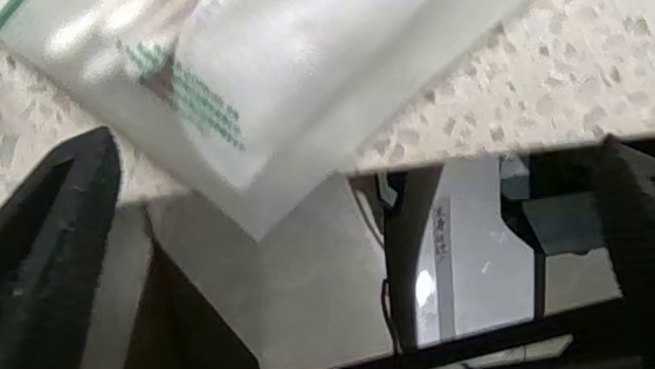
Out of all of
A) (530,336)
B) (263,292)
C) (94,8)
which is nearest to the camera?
(94,8)

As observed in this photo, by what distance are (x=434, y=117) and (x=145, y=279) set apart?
967 mm

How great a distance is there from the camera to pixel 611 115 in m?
0.156

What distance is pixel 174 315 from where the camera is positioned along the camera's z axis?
46.26 inches

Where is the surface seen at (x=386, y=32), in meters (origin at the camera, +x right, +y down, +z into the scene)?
(0.010, -0.027, 0.136)

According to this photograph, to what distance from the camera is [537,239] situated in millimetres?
947

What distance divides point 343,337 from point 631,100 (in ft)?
3.814

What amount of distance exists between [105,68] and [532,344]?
0.157 metres

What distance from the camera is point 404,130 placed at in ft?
0.505

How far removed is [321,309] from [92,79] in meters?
1.139

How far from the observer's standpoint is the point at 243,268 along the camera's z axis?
120.3cm

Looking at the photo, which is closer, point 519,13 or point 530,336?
point 519,13

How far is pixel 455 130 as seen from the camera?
0.508 feet

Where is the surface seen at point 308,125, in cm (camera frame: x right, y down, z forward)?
(-0.4, -1.1, 14.5)

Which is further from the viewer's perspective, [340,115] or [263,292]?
[263,292]

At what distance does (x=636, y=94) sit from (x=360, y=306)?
1.122 meters

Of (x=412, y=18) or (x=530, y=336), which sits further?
(x=530, y=336)

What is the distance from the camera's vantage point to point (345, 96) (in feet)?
0.468

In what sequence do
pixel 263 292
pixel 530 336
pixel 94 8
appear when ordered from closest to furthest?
pixel 94 8, pixel 530 336, pixel 263 292

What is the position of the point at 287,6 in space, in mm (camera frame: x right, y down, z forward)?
(-7, -31, 132)

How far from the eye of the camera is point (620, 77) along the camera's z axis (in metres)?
0.151

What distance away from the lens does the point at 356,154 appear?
0.156m
